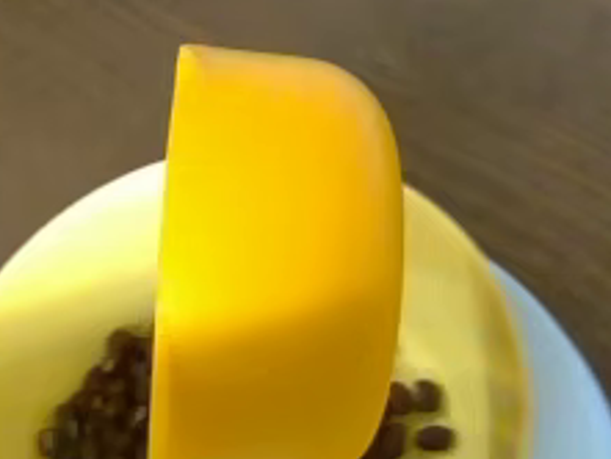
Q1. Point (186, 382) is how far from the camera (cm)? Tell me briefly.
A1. Estimated at 10.0 centimetres.

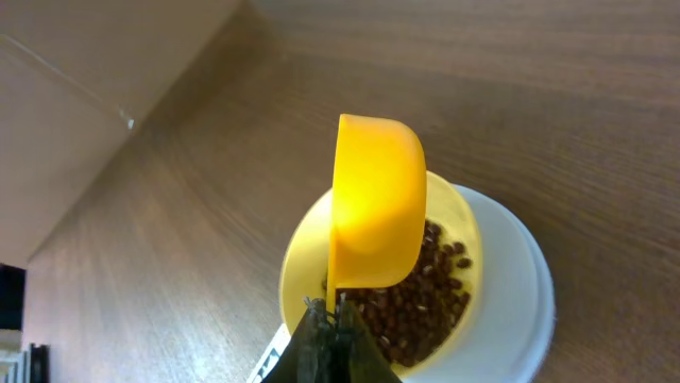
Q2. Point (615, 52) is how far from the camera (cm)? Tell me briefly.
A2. Estimated at 25.9 centimetres.

